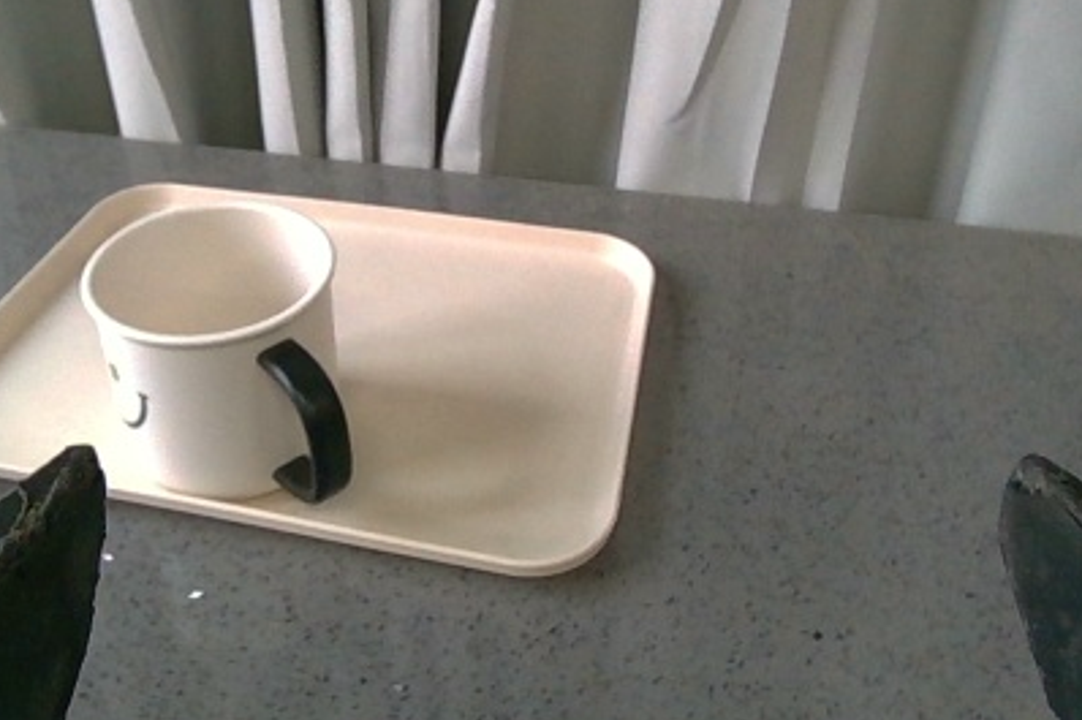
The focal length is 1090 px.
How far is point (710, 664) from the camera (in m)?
0.379
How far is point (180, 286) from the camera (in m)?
0.451
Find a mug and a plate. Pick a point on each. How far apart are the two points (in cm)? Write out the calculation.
Mug: at (210, 346), depth ≈ 37.8 cm
Plate: at (490, 392), depth ≈ 50.8 cm
Gap in the image plane ≈ 10.6 cm
Depth gap = 50.8 - 37.8 = 13.0 cm
Distance = sqrt(gap in the image plane^2 + depth gap^2) = sqrt(10.6^2 + 13.0^2) = 16.8 cm
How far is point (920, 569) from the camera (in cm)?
41.5
